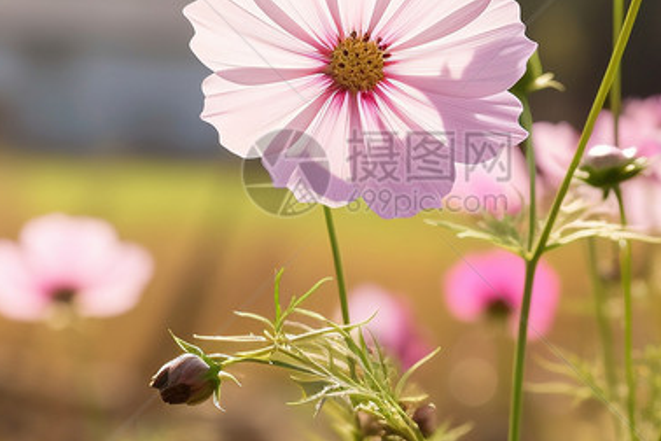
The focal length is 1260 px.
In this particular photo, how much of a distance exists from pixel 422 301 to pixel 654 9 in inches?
81.7

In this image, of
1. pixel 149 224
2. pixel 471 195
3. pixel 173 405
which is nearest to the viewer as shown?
pixel 173 405

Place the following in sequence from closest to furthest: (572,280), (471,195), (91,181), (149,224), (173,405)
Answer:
1. (173,405)
2. (471,195)
3. (572,280)
4. (149,224)
5. (91,181)

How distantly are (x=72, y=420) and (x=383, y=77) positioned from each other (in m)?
2.41

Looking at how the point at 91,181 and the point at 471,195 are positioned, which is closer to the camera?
the point at 471,195

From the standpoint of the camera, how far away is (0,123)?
10.4 metres

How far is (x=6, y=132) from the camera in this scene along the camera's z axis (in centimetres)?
1035

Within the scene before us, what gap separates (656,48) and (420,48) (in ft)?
18.3

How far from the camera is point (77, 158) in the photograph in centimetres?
961

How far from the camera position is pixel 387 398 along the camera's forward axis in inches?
15.7

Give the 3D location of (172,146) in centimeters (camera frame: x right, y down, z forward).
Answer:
(-127, -60, 1018)

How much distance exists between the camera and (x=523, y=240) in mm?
461

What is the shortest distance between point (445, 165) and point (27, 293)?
1.62 feet

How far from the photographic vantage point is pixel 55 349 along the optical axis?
11.2 ft

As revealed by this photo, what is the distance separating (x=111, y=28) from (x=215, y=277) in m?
6.61

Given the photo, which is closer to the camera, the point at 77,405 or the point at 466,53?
the point at 466,53

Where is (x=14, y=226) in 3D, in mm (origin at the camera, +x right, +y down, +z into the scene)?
(-1405, 26, 5690)

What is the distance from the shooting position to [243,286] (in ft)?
14.3

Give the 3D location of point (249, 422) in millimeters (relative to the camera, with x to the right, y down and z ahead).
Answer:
(-163, 406, 2566)

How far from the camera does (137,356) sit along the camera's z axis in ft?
11.5

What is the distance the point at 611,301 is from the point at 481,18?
0.34 m

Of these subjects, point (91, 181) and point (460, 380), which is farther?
point (91, 181)

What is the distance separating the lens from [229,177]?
6.64 metres
